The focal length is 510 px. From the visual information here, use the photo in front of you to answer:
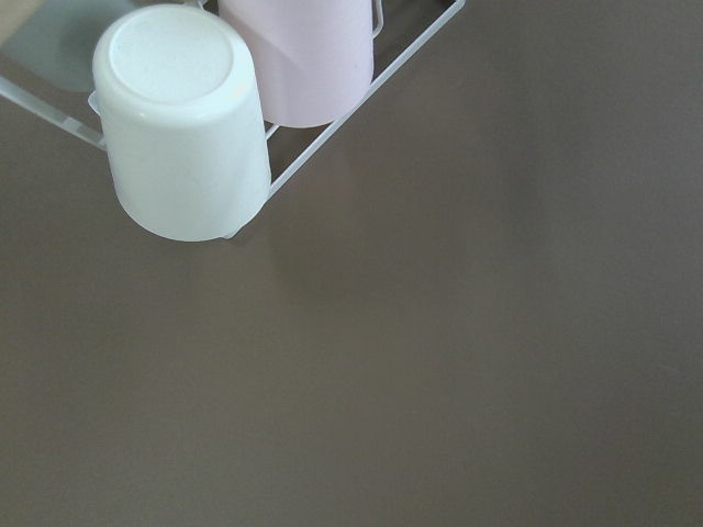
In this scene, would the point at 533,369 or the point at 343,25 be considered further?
the point at 533,369

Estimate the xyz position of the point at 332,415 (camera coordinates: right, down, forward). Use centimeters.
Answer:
(-1.3, 9.8, 33.7)

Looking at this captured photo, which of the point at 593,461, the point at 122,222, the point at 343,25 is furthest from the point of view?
the point at 122,222

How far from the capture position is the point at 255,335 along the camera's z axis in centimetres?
34.2

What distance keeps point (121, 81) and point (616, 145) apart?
0.298 m

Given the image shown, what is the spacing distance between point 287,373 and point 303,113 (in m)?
0.172

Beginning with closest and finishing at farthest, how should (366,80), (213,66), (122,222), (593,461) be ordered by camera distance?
(213,66) → (366,80) → (593,461) → (122,222)

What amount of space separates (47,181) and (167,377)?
160mm

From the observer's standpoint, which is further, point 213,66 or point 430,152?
point 430,152

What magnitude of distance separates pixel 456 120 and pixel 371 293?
0.129 m

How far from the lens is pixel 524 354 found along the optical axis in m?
0.332

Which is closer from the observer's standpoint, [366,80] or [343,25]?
[343,25]

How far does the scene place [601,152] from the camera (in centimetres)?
33.5

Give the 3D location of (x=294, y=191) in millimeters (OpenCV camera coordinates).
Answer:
(-39, -51, 345)

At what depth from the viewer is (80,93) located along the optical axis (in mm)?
355

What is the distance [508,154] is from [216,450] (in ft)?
0.905

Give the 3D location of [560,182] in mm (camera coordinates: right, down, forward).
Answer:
(137, -55, 336)

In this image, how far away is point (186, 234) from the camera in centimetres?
24.7

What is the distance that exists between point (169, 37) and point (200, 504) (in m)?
0.286

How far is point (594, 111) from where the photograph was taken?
13.26 inches

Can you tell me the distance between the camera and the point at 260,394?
0.340 m

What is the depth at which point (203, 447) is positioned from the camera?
1.117ft

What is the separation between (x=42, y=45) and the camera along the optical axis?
9.50 inches
